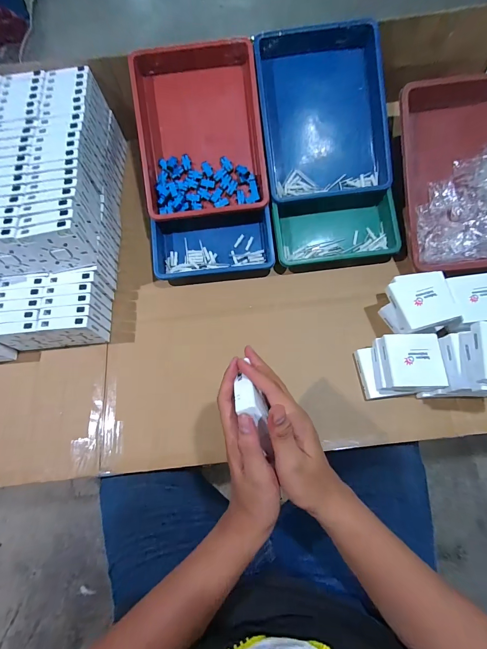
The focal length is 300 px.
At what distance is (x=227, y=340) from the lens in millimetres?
615

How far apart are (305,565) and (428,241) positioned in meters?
0.588

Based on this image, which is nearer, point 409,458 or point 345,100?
point 409,458

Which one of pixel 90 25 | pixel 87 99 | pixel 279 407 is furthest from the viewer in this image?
pixel 90 25

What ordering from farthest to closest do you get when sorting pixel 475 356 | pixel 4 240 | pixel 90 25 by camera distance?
pixel 90 25, pixel 4 240, pixel 475 356

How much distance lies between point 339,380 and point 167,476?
14.11 inches

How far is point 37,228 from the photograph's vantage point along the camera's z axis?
477mm

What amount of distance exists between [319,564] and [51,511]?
47.22 inches

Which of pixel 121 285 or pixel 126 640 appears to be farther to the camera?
pixel 121 285

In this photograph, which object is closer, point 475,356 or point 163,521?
point 475,356

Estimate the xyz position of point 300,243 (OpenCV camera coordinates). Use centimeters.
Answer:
(11.6, -16.7, 62.1)

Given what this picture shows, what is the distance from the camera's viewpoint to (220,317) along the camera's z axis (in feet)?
2.011

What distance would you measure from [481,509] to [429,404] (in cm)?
97.9

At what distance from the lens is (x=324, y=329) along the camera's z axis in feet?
2.000

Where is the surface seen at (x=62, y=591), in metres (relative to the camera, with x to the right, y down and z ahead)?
(-0.647, 0.956, 1.082)

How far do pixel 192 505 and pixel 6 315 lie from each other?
44.9cm

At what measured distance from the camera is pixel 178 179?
0.611 meters

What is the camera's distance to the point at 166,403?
560mm

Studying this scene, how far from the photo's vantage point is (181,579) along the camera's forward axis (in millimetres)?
314

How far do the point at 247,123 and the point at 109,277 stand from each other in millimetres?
411

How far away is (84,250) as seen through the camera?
20.30 inches

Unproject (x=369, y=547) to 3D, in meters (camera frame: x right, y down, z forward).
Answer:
(0.130, 0.230, 0.313)

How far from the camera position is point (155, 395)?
55.9cm
